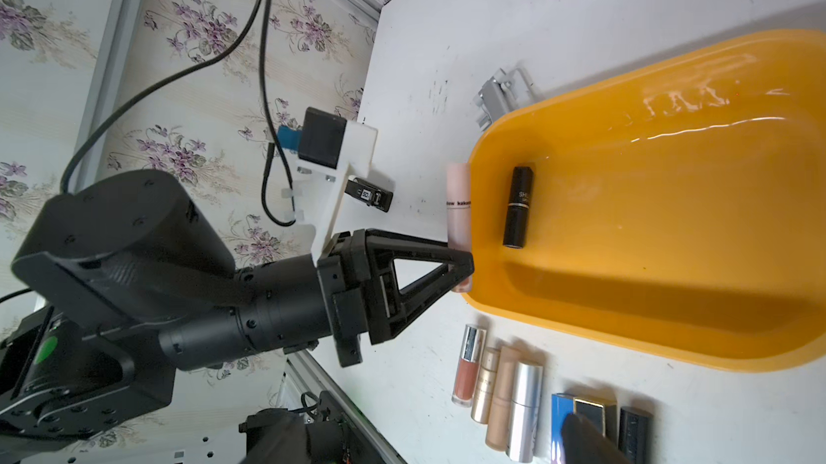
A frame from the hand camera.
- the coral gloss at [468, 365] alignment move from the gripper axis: 1.6 inches to the right, 6.5 inches down
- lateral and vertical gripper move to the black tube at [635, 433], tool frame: 5.4 inches to the right, 4.5 inches down
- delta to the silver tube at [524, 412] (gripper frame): 3.2 inches to the right, 6.1 inches down, 5.2 inches forward
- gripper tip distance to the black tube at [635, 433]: 7.7 inches
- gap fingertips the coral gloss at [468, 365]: 10.0 inches
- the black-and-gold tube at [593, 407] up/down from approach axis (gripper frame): 4.6 inches down
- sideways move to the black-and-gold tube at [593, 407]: 4.6 inches to the right
